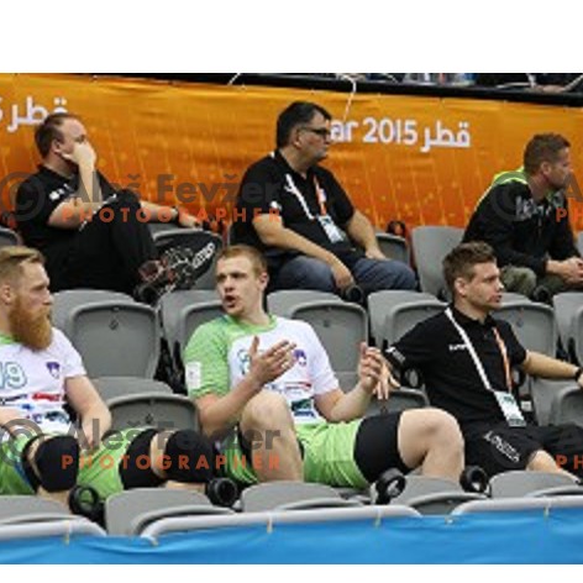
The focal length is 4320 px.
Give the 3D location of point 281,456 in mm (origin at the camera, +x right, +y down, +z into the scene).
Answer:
(-40, 634, 16637)

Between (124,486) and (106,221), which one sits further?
(106,221)

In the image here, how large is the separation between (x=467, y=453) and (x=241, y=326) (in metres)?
1.09

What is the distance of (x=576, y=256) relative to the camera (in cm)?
2306

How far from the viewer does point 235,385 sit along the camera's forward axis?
1728 cm

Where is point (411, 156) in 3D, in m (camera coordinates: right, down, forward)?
(0.67, -0.75, 23.93)

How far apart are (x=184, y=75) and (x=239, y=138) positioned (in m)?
0.48

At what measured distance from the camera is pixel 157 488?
50.2 feet

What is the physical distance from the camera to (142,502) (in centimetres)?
1502

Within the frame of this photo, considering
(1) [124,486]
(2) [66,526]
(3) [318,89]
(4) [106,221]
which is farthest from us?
(3) [318,89]

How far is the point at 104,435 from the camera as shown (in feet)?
54.9

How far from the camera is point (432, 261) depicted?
75.1 ft

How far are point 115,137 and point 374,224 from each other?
6.85 ft

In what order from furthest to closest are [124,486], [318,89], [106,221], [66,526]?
1. [318,89]
2. [106,221]
3. [124,486]
4. [66,526]

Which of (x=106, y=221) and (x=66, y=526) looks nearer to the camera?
(x=66, y=526)

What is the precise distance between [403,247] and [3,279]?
6543 mm

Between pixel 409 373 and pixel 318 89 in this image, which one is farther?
pixel 318 89

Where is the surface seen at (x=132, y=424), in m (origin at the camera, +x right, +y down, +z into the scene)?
(-0.64, 0.53, 17.31)

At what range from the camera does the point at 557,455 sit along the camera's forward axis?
18.3 metres

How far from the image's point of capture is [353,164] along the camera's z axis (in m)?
23.7

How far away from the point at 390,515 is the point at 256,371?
7.00 ft

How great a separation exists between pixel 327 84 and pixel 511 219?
1801mm

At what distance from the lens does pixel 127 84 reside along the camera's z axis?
22.3 meters
